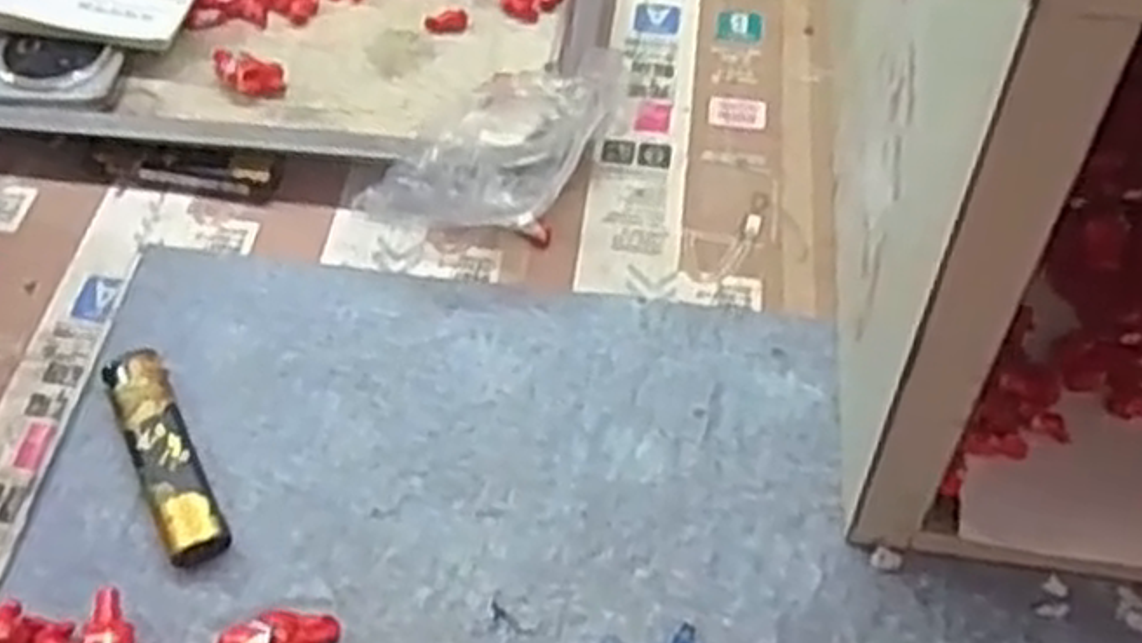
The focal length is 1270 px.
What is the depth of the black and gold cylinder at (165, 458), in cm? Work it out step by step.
Endpoints: (124, 353), (205, 562)
Real span ≈ 7.4 cm
Span in pixels = √((205 − 124)² + (562 − 353)²) = 224 px
Depth = focal length × real span / span in pixels = 1270 × 7.4 / 224 = 42.0 cm
